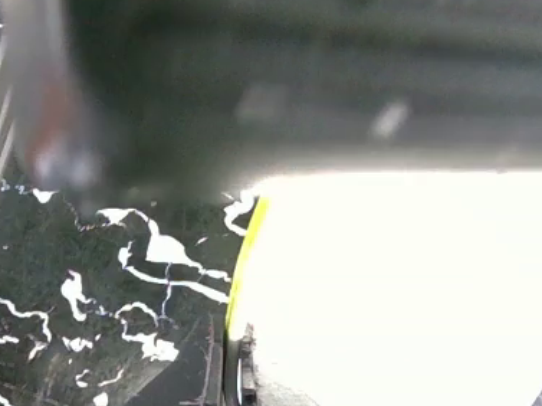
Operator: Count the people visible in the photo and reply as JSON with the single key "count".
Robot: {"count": 0}
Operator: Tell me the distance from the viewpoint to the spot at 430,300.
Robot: approx. 168 millimetres
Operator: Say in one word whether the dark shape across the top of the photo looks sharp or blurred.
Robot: Blurred
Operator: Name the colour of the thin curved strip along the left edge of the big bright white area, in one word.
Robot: Yellow
